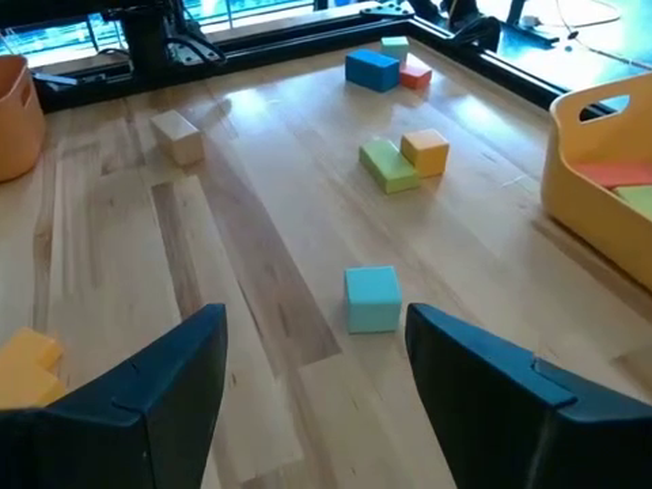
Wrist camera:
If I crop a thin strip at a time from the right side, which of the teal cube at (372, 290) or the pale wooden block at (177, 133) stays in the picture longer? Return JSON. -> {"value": "the pale wooden block"}
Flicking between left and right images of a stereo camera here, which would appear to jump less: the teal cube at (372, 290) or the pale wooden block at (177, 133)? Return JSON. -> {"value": "the pale wooden block"}
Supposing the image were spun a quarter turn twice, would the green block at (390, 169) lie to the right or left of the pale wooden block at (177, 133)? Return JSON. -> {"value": "left"}
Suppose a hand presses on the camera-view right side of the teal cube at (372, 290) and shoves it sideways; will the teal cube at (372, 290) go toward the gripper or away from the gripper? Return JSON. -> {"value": "toward the gripper"}
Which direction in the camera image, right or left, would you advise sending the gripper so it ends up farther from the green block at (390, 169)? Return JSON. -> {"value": "left"}
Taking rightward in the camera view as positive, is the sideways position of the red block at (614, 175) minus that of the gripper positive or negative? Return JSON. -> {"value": "positive"}
